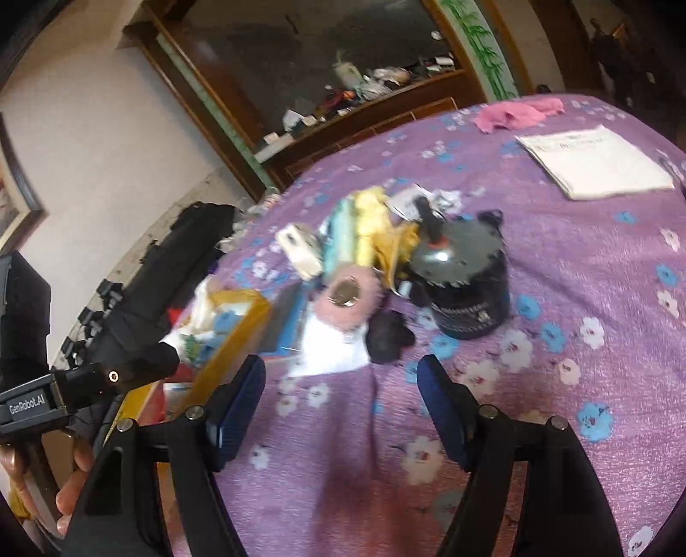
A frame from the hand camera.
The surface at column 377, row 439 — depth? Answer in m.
0.137
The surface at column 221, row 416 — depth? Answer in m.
0.073
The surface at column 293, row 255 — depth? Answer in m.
0.245
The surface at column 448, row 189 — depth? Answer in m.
0.288
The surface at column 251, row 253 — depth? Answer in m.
0.470
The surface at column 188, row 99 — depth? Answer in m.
1.178
